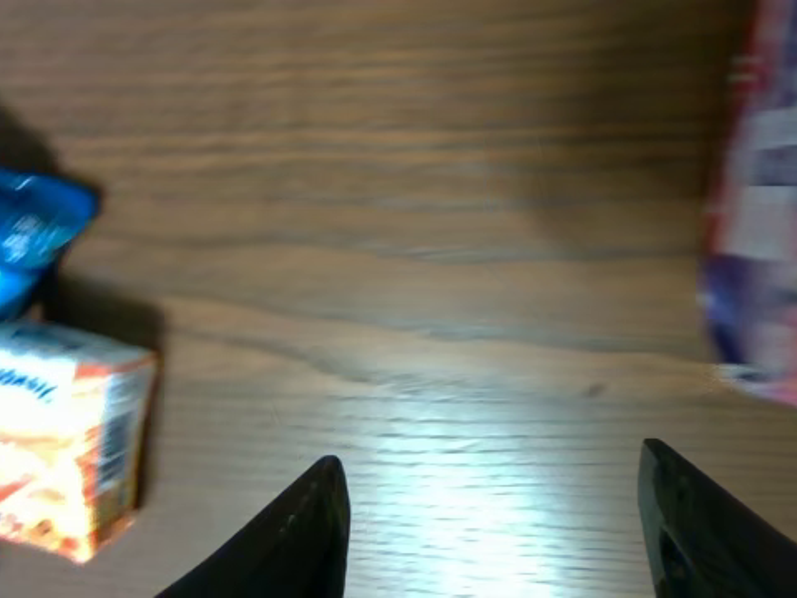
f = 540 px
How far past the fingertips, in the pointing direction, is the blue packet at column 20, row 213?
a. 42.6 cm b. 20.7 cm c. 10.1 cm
c
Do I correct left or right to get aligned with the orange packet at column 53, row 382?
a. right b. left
b
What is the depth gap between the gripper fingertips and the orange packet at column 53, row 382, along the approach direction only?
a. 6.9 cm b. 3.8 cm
a
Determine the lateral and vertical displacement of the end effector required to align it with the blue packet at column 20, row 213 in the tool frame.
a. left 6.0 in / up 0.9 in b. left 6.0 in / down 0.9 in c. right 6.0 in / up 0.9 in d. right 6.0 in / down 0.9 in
a
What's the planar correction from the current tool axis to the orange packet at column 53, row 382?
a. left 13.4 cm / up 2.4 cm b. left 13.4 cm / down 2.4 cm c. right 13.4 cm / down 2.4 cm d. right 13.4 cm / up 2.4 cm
b
